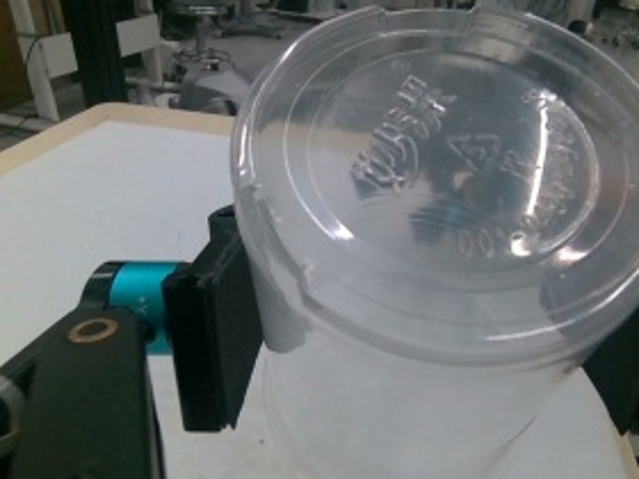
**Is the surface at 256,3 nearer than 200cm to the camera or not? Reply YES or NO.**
NO

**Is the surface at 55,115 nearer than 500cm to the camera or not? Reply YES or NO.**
YES

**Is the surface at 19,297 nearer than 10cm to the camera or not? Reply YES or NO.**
NO

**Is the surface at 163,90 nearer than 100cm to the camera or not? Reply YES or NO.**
NO

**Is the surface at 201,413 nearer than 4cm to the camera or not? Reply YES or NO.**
NO

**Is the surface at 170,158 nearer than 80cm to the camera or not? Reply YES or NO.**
YES

